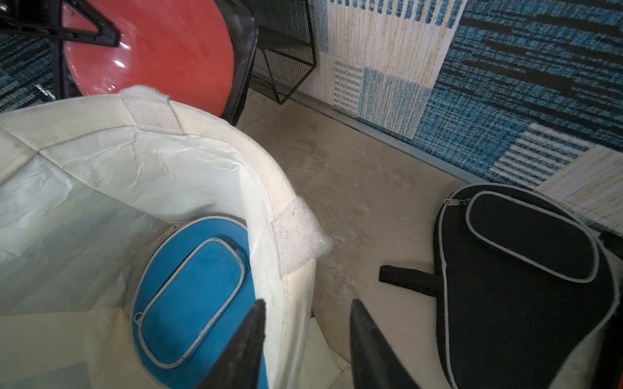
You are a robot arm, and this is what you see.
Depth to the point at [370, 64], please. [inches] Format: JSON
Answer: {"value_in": 16.3}
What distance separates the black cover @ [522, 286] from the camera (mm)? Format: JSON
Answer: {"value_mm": 285}
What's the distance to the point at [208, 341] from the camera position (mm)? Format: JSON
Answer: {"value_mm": 258}
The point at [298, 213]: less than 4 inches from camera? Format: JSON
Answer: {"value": false}
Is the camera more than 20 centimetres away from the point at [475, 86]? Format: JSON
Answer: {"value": true}
